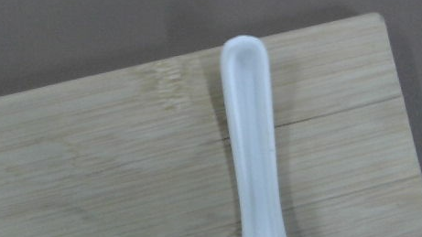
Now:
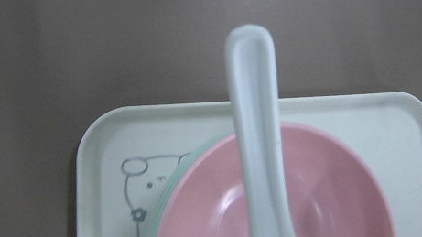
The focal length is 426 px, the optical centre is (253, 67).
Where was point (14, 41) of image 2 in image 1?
out of view
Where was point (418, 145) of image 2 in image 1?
out of view
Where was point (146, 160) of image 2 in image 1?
out of view
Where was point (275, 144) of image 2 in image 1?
moved
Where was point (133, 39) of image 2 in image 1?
out of view
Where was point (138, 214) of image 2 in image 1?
out of view
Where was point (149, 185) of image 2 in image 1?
out of view
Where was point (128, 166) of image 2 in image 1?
out of view
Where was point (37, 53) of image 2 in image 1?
out of view
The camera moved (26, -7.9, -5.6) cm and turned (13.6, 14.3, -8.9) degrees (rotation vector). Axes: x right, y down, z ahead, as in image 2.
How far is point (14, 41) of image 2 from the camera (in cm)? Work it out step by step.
In image 1: out of view, so can't triangulate
Depth by eye ≈ 30.3 cm
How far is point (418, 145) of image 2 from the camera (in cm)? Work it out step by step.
In image 1: out of view, so can't triangulate
Depth by eye ≈ 39.9 cm
